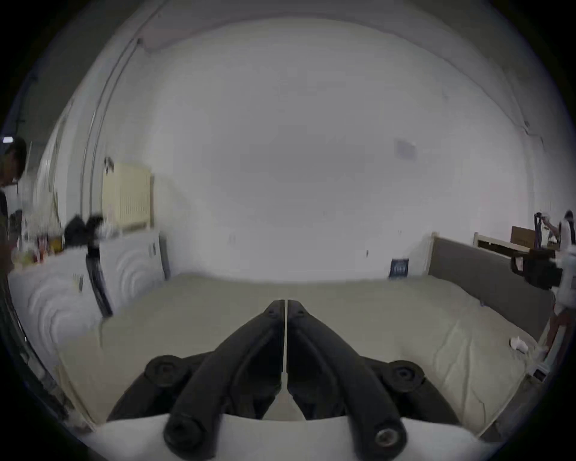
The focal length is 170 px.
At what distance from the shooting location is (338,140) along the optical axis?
1.055m

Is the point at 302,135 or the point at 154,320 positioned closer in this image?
the point at 154,320

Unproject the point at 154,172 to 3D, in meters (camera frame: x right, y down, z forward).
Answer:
(-1.183, -0.521, 1.148)

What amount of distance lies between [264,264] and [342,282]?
561 millimetres

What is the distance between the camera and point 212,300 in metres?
0.820

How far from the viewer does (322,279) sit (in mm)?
1182

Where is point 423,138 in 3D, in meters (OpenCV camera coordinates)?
(1.137, -0.782, 0.988)

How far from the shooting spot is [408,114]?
3.160 feet

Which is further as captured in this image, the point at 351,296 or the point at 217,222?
the point at 217,222

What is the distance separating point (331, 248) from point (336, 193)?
0.377 metres

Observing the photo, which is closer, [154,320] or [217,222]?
[154,320]

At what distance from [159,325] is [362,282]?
4.006ft

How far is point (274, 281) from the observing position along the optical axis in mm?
1185

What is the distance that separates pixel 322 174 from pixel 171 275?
1.497m

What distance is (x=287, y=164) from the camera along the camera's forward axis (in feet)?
3.608

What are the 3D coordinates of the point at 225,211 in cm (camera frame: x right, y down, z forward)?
(-45.3, -14.2, 116.4)

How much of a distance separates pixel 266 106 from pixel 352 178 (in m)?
0.831

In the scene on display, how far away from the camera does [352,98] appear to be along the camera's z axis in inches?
38.95

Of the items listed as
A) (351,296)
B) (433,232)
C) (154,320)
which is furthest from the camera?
(433,232)

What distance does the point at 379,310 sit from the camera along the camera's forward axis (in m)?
0.717

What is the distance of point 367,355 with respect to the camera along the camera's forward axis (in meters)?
0.447

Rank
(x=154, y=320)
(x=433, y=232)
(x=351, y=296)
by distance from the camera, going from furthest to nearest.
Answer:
(x=433, y=232), (x=351, y=296), (x=154, y=320)

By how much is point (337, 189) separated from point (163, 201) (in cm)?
139.2
